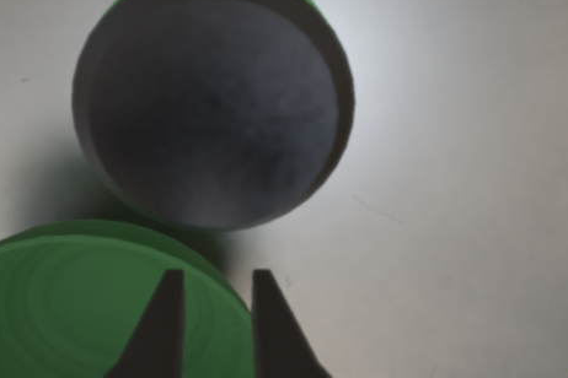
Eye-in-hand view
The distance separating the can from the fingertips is 4.0 centimetres.
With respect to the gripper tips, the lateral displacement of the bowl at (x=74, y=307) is 7.4 centimetres to the left.
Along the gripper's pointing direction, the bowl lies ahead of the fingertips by 13.6 centimetres.
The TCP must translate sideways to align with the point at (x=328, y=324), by 5.9 centimetres to the right.
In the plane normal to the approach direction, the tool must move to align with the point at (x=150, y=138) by 1.3 centimetres to the left and 2.9 centimetres up.
